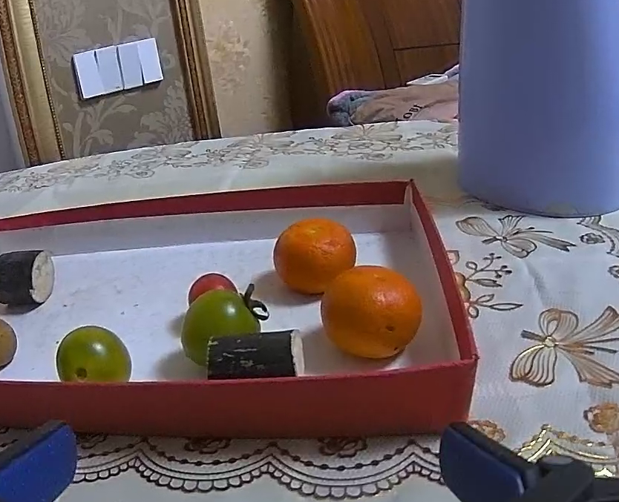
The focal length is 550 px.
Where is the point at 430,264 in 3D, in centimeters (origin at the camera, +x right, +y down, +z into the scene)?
(6.1, 0.6, 27.8)

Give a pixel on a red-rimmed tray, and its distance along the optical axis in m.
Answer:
[154,406], 0.187 m

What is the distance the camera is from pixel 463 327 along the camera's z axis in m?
0.206

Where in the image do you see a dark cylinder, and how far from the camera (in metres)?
(21, 279), 0.297 metres

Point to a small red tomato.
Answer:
(210,286)

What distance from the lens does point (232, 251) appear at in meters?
0.354

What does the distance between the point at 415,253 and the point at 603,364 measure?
13.2 cm

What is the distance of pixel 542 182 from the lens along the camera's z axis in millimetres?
369

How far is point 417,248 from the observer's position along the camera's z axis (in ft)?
1.045

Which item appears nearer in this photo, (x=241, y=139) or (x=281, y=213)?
(x=281, y=213)

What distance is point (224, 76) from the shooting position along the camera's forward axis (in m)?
1.179

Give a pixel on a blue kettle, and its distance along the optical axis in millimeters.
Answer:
(548, 65), 342 millimeters

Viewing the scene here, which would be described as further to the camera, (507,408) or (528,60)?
(528,60)

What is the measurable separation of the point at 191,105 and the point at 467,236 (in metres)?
0.882

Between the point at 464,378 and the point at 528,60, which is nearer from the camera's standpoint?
the point at 464,378

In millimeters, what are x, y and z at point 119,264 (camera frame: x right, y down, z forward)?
(-126, 8, 353)

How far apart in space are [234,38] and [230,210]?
3.078ft

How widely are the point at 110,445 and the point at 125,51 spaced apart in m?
0.943

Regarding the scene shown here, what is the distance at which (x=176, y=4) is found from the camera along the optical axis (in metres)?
1.021

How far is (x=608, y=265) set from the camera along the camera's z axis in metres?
0.295

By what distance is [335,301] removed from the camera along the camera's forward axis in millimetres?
236
